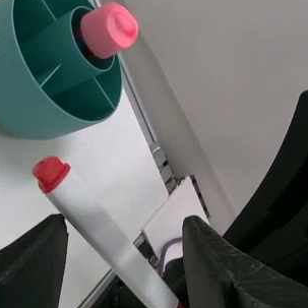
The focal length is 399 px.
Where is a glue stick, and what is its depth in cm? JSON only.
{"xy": [108, 27], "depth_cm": 33.8}
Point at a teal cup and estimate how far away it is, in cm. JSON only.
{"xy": [40, 56], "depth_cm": 36.9}
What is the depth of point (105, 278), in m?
0.49
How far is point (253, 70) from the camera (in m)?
0.62
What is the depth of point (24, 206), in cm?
41.5
